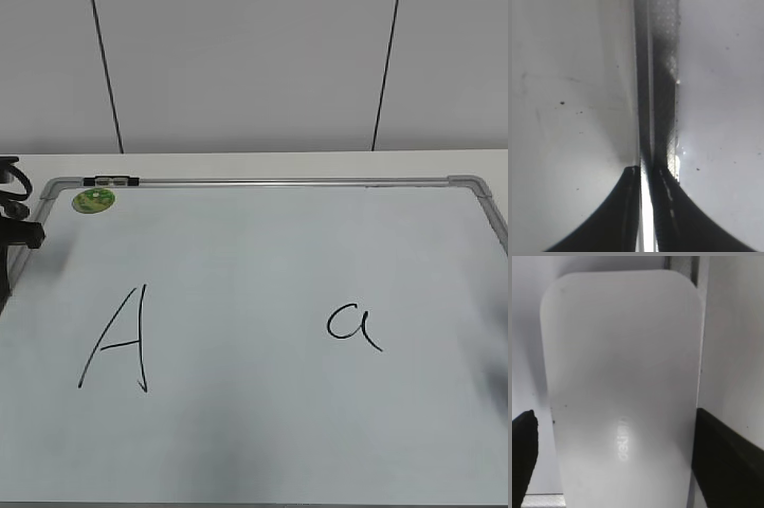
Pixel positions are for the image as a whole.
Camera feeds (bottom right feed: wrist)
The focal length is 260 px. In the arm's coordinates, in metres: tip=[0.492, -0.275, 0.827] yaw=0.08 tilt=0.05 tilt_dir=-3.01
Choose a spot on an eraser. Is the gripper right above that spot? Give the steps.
Eraser: at (621, 387)
Going straight down, the gripper lands at: (611, 426)
Offset right in the picture ≈ 0.004 m
Offset up in the picture ≈ 0.023 m
Picture right, in the arm's axes = (cos(yaw), sin(yaw)) = (cos(0.08), sin(0.08)) = (0.997, 0.080)
Picture up, in the arm's axes = (-sin(yaw), cos(yaw)) = (-0.080, 0.997)
Move = offset right · picture right + offset up · picture up = 0.004 · (0.997, 0.080) + 0.023 · (-0.080, 0.997) = (0.002, 0.023) m
New position = tip + move = (0.492, -0.275) + (0.002, 0.023) = (0.494, -0.252) m
Distance to move = √(0.002² + 0.023²) = 0.023 m
Lined up (within 0.02 m)? 0.023 ≥ 0.02, so no
